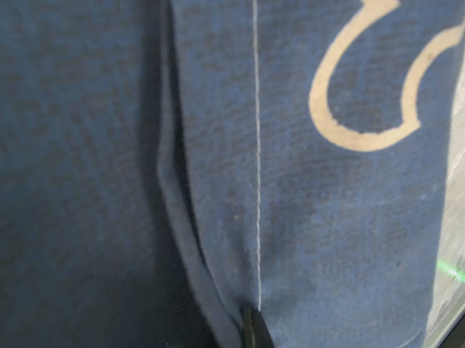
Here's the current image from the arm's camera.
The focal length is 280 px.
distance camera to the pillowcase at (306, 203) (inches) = 3
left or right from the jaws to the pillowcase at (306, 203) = right
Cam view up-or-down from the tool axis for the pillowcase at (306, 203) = up
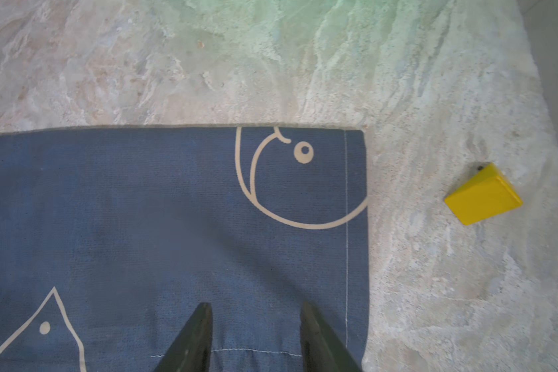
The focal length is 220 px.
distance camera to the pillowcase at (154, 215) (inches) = 9
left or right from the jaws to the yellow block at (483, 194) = right
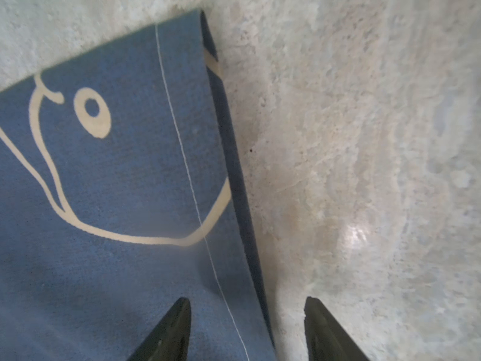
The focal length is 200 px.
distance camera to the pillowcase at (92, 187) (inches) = 4
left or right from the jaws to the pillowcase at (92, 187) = left
